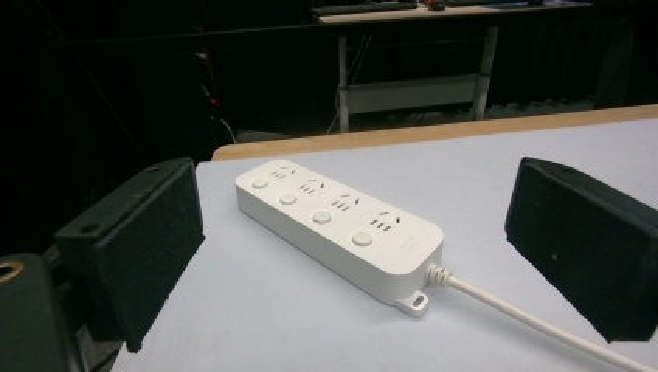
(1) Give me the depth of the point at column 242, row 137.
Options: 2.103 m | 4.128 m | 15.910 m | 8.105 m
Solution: 2.103 m
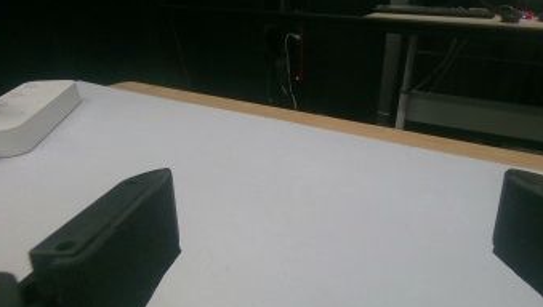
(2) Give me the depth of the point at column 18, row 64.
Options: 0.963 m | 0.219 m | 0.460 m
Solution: 0.963 m
